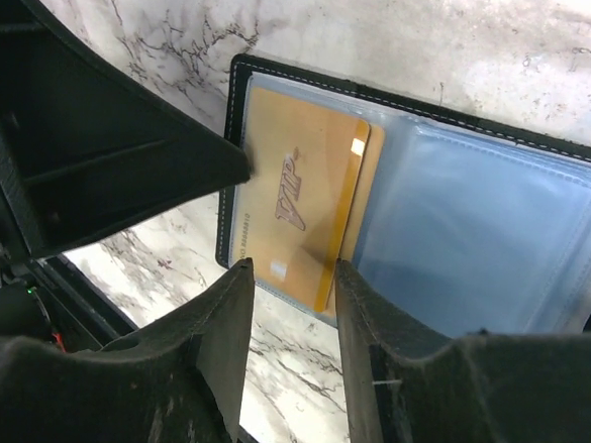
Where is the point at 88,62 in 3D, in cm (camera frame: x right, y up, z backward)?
(-6.1, 4.7, -11.7)

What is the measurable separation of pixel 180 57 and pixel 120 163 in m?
0.08

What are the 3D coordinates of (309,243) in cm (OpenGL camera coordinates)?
(0.6, -0.9, -16.5)

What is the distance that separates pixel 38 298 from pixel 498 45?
39.0cm

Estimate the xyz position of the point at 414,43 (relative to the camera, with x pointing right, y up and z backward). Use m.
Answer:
(0.039, 0.058, -0.126)

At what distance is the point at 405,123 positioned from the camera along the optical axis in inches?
5.09

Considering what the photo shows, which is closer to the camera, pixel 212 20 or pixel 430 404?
pixel 430 404

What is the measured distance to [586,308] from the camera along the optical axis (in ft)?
0.38

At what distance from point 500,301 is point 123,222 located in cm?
12.7

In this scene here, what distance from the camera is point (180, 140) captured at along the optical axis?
0.14m

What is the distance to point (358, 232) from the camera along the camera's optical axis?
0.494 ft

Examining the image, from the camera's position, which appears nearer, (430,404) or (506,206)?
(430,404)

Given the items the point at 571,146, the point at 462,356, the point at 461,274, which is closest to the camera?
the point at 462,356

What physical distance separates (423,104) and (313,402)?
0.16m

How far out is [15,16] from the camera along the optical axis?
0.10 m

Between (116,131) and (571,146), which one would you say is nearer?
(571,146)

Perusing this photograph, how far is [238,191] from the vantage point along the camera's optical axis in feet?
0.59

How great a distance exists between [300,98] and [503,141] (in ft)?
0.24

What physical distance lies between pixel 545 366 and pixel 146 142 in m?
0.13

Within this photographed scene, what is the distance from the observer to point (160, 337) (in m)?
0.08

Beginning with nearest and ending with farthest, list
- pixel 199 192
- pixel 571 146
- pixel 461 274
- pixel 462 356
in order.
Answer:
1. pixel 462 356
2. pixel 571 146
3. pixel 461 274
4. pixel 199 192

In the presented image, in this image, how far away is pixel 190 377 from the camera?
0.07m

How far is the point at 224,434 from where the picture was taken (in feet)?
0.32
